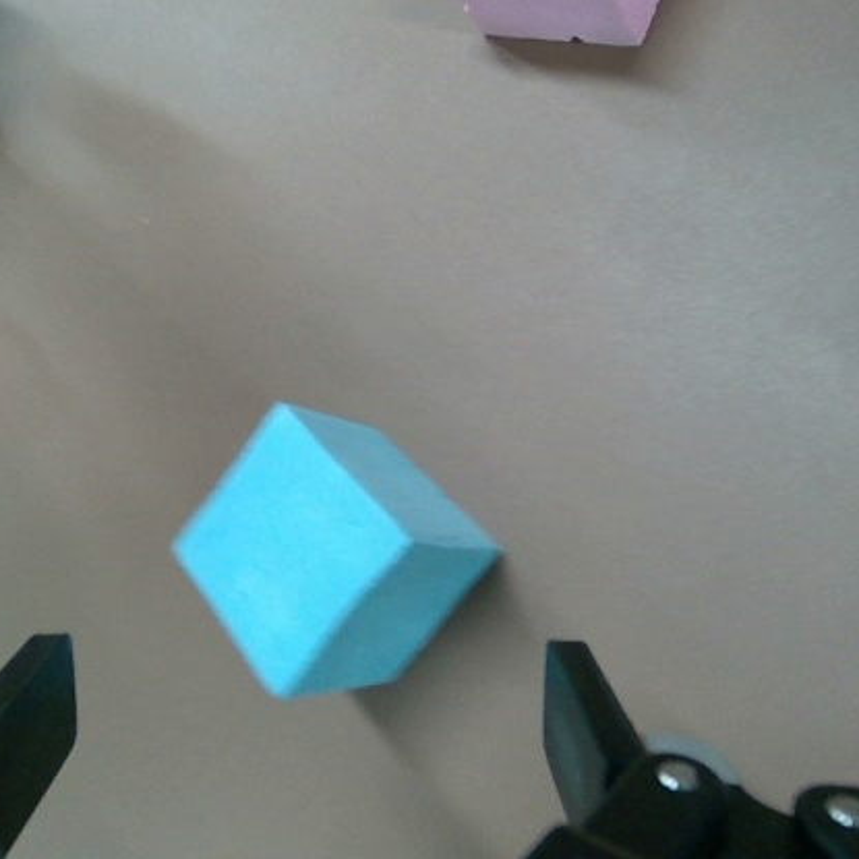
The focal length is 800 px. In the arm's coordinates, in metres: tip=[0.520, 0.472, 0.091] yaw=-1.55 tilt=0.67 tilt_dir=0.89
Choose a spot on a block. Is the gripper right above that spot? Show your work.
Block: pixel (330, 549)
Spot straight below the gripper: (509, 639)
Error right in the picture ~ -0.026 m
Error up in the picture ~ 0.026 m
Picture right, in the arm's axes = (cos(yaw), sin(yaw)) = (cos(-1.55), sin(-1.55)) = (0.021, -1.000)
Picture up, in the arm's axes = (-sin(yaw), cos(yaw)) = (1.000, 0.021)
Move = error right * picture right + error up * picture up = -0.026 * (0.021, -1.000) + 0.026 * (1.000, 0.021) = (0.025, 0.027) m
Target = tip + move = (0.520, 0.472) + (0.025, 0.027) = (0.545, 0.499) m
Length of the move = sqrt(0.025**2 + 0.027**2) = 0.037 m
Lined up (within 0.02 m)? 0.037 >= 0.02, so no
